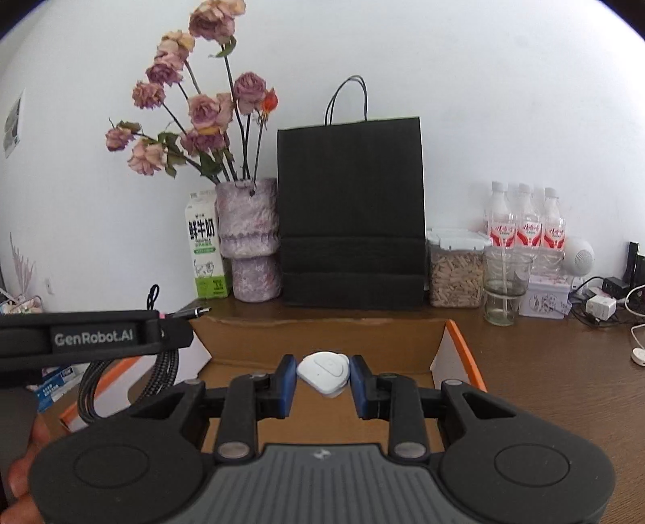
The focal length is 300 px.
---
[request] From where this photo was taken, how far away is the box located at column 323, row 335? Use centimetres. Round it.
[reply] 34
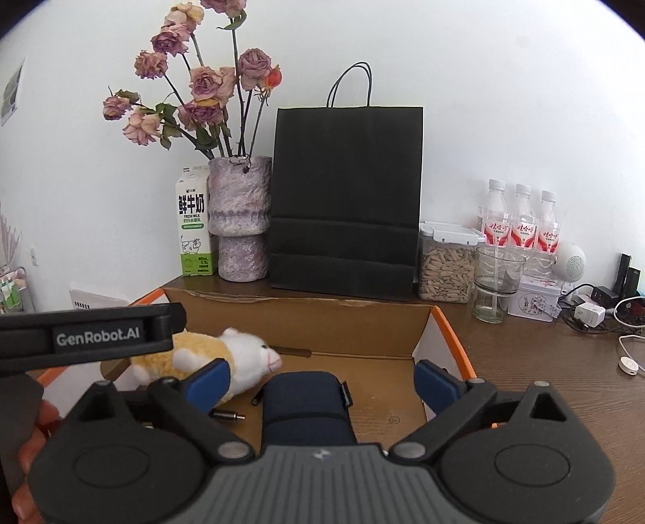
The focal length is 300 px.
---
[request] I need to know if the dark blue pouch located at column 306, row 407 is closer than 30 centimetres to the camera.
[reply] Yep.
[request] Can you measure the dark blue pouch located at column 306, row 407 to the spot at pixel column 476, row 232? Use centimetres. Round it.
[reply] 44
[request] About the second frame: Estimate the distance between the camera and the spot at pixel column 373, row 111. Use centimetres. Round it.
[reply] 41
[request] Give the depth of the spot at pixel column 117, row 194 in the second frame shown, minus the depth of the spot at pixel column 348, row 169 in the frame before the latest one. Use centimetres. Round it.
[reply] 23
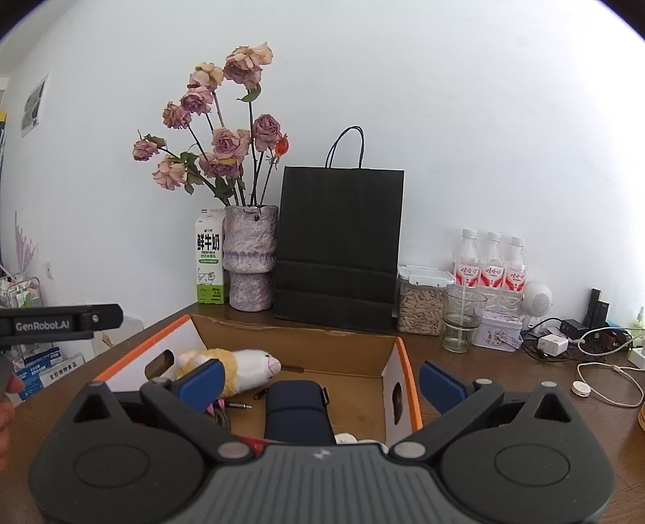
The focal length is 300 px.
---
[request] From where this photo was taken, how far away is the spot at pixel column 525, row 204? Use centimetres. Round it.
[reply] 56
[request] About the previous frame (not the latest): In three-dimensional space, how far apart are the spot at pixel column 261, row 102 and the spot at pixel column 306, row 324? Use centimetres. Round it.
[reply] 44
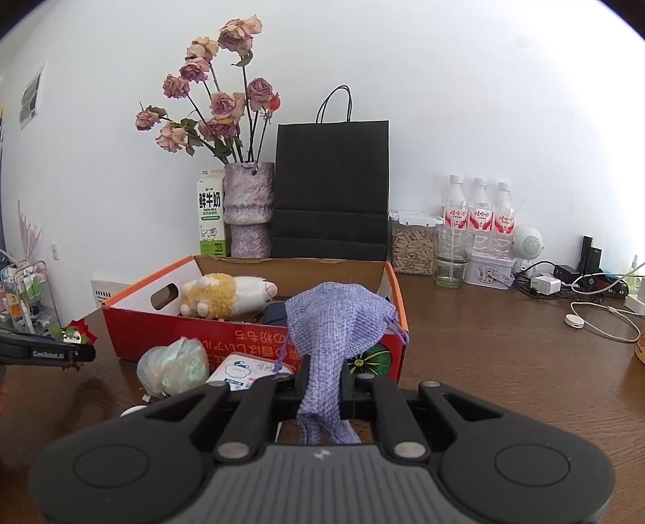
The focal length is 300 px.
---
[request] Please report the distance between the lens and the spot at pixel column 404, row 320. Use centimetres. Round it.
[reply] 26
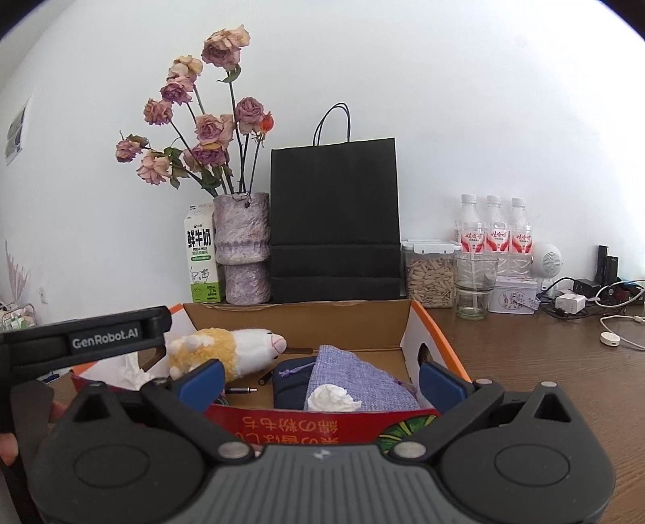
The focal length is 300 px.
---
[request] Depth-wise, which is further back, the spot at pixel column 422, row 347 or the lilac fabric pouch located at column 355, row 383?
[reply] spot at pixel column 422, row 347
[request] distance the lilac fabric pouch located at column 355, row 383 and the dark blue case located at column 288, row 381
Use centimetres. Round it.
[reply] 6
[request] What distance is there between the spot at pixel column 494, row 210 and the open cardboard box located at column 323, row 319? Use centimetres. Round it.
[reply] 45
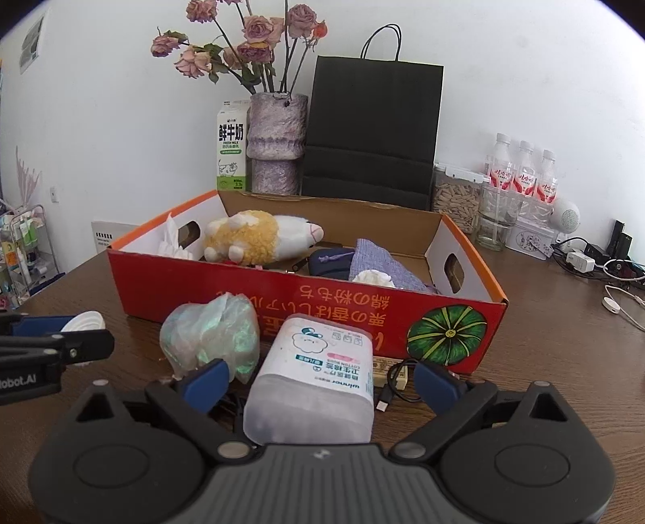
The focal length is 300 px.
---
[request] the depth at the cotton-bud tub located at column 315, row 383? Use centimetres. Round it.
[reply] 15
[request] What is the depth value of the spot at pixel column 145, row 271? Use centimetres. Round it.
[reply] 21
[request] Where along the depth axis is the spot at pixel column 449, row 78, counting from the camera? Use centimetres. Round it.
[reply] 49
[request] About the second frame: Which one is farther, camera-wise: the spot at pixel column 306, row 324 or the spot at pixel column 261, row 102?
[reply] spot at pixel column 261, row 102
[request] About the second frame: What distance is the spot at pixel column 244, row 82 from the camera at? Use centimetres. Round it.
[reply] 37
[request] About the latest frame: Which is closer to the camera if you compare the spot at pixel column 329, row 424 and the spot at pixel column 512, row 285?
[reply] spot at pixel column 329, row 424
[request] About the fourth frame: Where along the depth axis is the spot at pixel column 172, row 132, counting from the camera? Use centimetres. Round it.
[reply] 53
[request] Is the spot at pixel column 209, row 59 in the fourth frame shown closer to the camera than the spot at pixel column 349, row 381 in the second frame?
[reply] Nope.
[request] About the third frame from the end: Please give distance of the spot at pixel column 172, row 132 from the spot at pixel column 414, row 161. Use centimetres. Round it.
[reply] 55
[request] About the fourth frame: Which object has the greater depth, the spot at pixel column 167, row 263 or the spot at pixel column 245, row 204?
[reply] spot at pixel column 167, row 263
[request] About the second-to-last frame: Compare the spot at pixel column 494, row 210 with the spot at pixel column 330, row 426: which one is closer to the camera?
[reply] spot at pixel column 330, row 426
